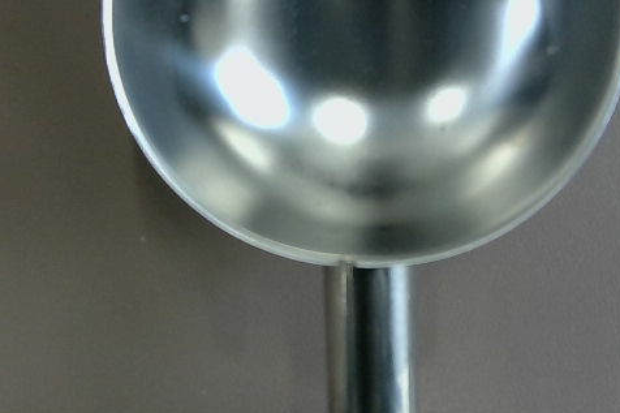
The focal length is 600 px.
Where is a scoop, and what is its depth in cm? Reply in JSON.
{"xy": [370, 21], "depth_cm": 13.5}
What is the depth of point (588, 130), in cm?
11.8
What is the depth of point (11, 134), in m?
0.161
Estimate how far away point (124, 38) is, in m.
0.118
